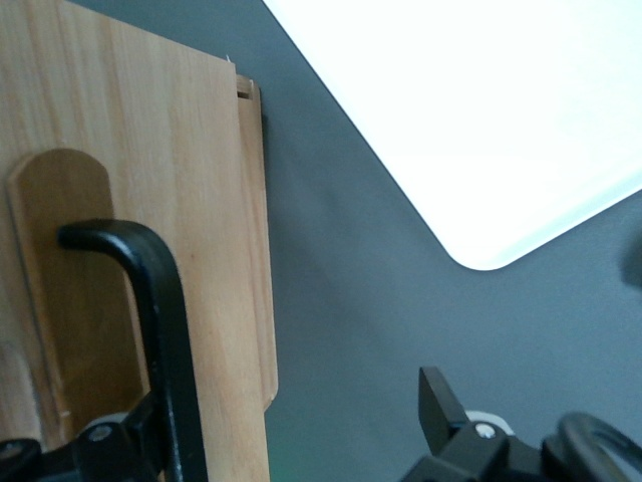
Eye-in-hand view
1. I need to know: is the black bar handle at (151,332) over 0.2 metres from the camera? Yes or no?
No.
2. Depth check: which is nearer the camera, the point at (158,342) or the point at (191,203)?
The point at (158,342).
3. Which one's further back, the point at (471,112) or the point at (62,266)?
The point at (471,112).
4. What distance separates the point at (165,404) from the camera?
0.117 metres.
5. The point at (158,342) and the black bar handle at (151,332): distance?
0.004 metres.
